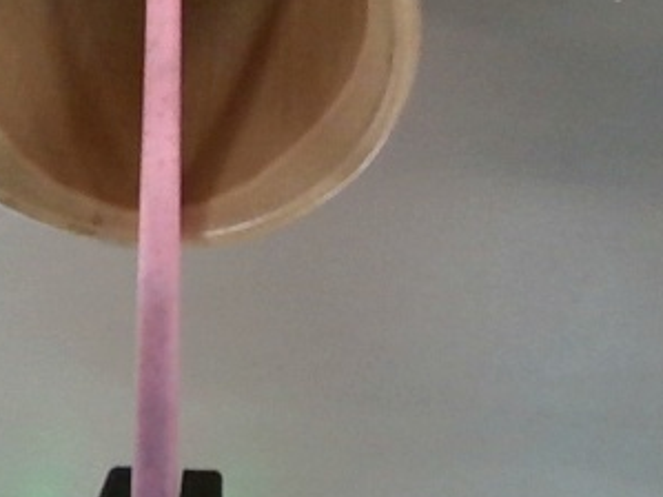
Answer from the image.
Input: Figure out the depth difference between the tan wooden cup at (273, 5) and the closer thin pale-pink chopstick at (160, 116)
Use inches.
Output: 1.7 in
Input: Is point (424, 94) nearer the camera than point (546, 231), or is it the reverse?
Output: point (424, 94)
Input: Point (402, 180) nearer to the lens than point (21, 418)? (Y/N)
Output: Y
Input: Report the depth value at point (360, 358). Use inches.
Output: 15.7 in
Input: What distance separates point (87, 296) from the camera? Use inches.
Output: 14.2 in
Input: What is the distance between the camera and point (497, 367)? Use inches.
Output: 15.9 in
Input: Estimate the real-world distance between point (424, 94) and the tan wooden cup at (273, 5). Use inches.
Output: 4.4 in
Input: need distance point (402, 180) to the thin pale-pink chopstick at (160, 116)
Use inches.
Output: 7.2 in
